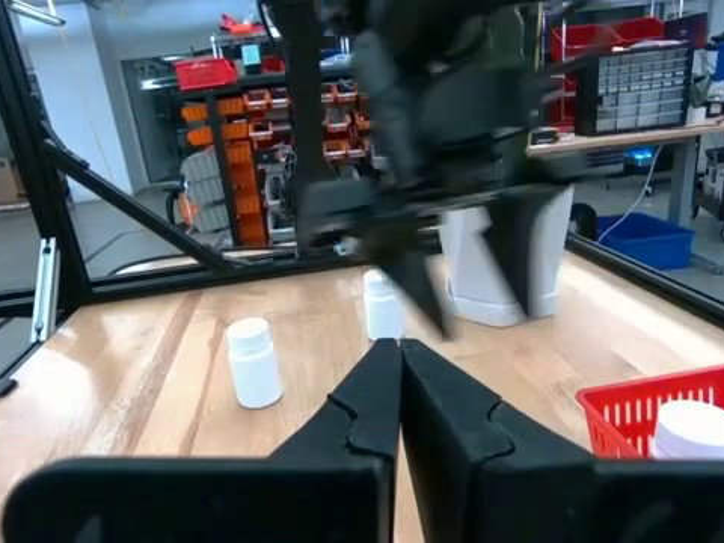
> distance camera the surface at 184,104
Somewhere near 264 cm.
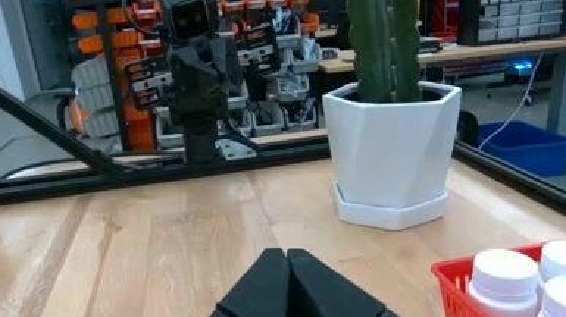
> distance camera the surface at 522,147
Somewhere near 273 cm.
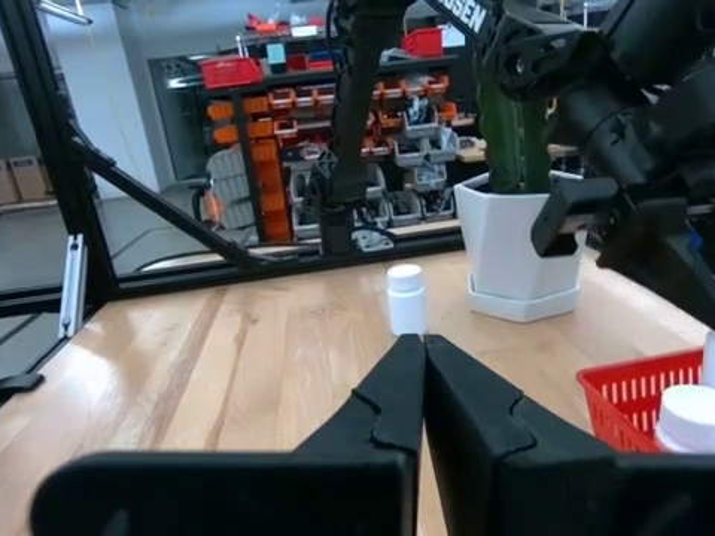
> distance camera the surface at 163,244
Somewhere near 343 cm.
